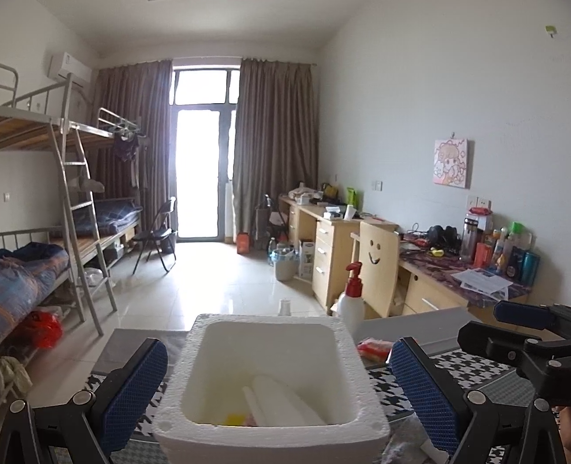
Distance of the red packet at (374, 347) relative to the white foam box at (272, 412) (cm)?
As the crow flies, the white foam box at (272, 412) to the red packet at (374, 347) is 29 centimetres.
Distance of the surface at (368, 163) relative to the surface at (400, 320) (cm)?
As the crow flies, the surface at (400, 320) to the surface at (368, 163) is 216 centimetres.
Distance of the surface at (71, 156) relative to the surface at (479, 133) (cm)?
As the crow flies, the surface at (479, 133) to the surface at (71, 156) is 436 centimetres.
Distance of the surface at (123, 58) relative to the surface at (206, 246) (cm)?
As the crow flies, the surface at (206, 246) to the surface at (123, 58) is 323 centimetres.
Estimate how far from the lens the surface at (71, 156) is. (in cm)
The distance between the lens and the surface at (71, 156) is 279 centimetres.
